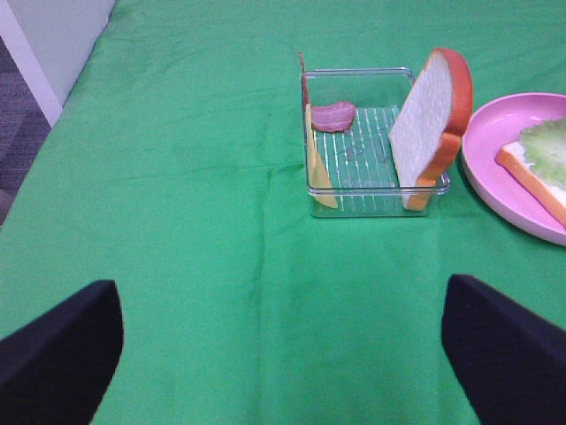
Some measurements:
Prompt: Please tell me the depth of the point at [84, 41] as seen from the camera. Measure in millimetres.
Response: 639 millimetres

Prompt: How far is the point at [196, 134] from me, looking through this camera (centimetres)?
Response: 52.8 centimetres

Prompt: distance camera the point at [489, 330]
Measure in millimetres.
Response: 98 millimetres

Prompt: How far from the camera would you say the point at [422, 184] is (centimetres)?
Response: 41.4 centimetres

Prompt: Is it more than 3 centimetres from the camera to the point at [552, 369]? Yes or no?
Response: yes

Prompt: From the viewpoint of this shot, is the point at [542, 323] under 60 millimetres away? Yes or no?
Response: no

